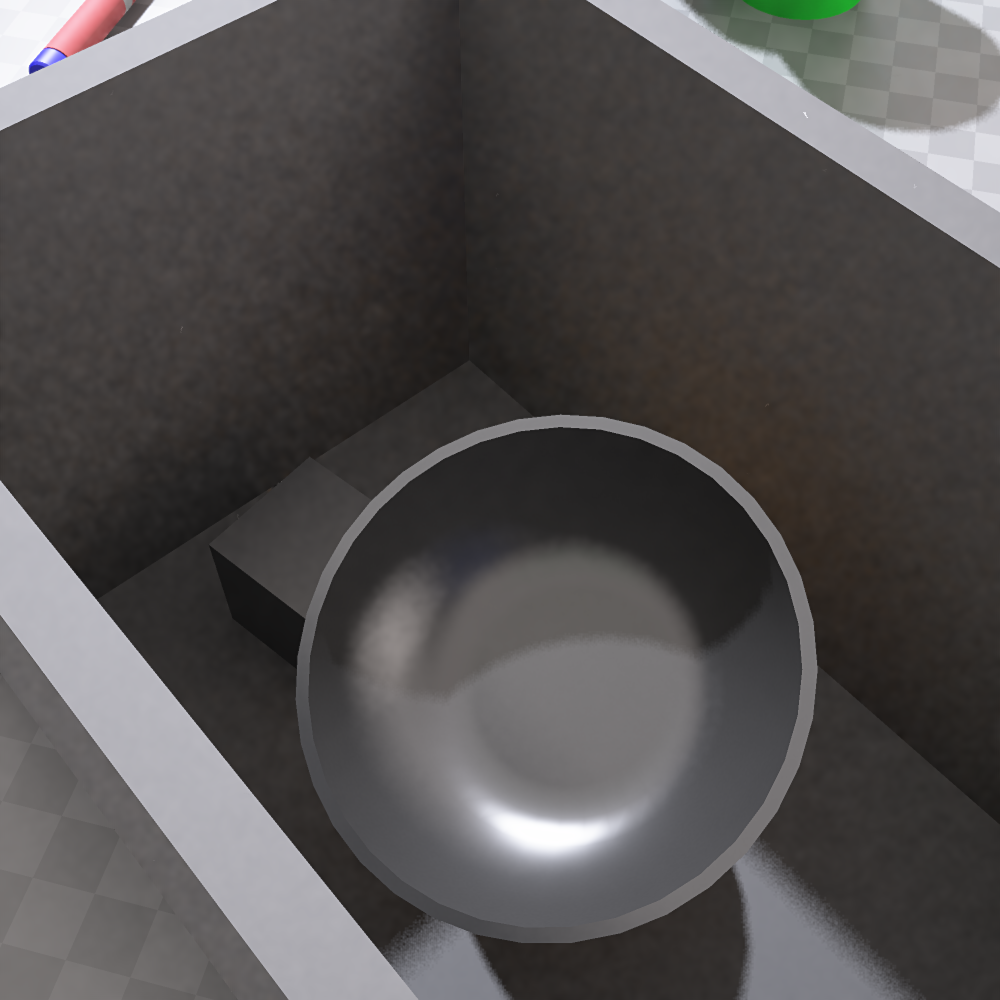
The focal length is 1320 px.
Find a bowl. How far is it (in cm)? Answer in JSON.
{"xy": [556, 679], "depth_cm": 30.5}
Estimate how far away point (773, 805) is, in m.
0.258
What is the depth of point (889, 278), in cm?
28.3
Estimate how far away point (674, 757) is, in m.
0.293
